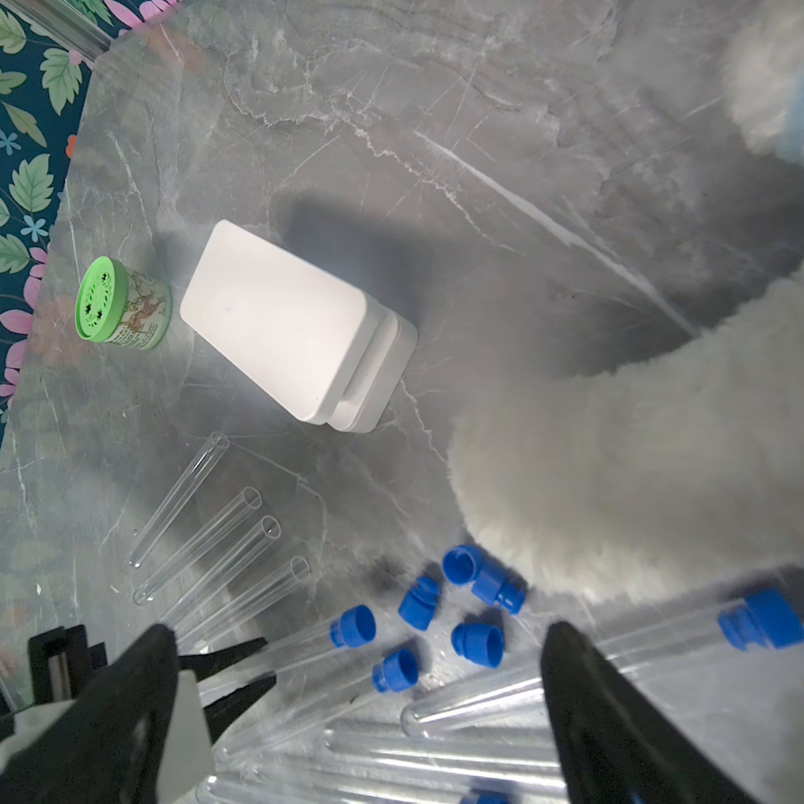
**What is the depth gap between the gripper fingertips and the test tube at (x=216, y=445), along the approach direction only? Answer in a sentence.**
Along the gripper's pointing direction, the test tube at (x=216, y=445) lies ahead of the fingertips by 22.2 centimetres.

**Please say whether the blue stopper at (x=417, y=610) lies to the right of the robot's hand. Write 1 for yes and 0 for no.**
1

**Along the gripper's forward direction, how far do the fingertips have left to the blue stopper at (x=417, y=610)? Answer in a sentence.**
Depth-wise, along the approach, the blue stopper at (x=417, y=610) lies in front of the fingers by 8.5 centimetres.

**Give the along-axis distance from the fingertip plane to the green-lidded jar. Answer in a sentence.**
In the gripper's forward direction, the gap from the tips to the green-lidded jar measures 29.2 centimetres.

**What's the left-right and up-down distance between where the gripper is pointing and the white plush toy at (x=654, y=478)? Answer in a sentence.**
To aim the arm at the white plush toy at (x=654, y=478), jog it 7.9 centimetres right and 1.7 centimetres up.

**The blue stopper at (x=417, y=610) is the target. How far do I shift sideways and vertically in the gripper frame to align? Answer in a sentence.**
It's 3.2 centimetres right and 9.2 centimetres down in the gripper's frame.

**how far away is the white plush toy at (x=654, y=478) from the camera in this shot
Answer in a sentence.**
The scene depth at the white plush toy at (x=654, y=478) is 11.7 centimetres.

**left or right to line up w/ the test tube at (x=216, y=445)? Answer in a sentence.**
To center on the test tube at (x=216, y=445), the arm must translate left.

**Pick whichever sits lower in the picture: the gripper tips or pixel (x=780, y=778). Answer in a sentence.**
Pixel (x=780, y=778) is lower in the picture.

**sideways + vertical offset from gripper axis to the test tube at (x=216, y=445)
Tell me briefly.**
It's 9.9 centimetres left and 9.6 centimetres down.

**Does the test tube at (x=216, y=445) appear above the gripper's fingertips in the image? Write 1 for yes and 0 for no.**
1.

